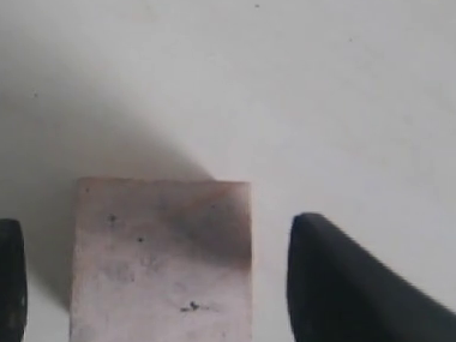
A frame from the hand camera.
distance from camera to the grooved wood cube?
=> 13.2 cm
